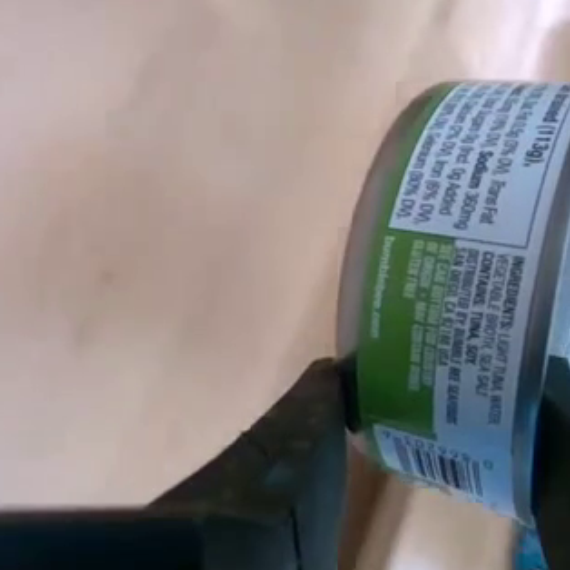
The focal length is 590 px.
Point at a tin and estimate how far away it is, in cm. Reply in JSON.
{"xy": [485, 255], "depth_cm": 8.7}
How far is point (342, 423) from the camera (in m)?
0.087
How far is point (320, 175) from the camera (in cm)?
21.8
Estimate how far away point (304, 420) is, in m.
0.079
